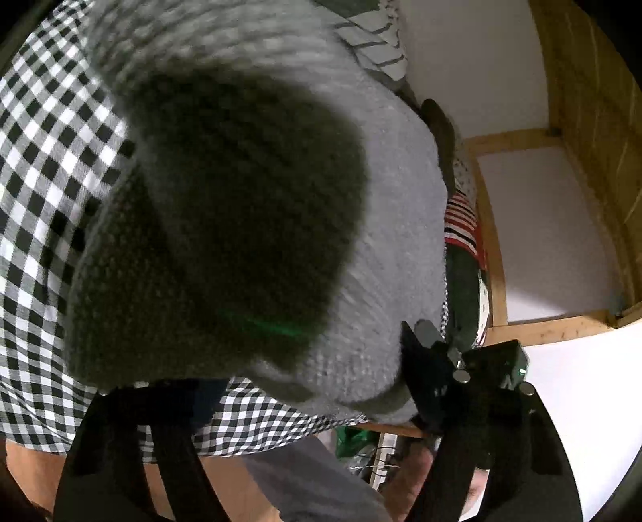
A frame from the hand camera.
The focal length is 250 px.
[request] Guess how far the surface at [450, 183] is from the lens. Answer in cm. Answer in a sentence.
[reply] The photo places the surface at [450, 183] at a depth of 59.6 centimetres.
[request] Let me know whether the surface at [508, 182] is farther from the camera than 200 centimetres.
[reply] No
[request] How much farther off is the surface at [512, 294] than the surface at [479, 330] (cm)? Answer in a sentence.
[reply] The depth offset of the surface at [512, 294] relative to the surface at [479, 330] is 18.2 centimetres.
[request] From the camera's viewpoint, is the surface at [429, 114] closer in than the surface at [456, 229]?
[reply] Yes
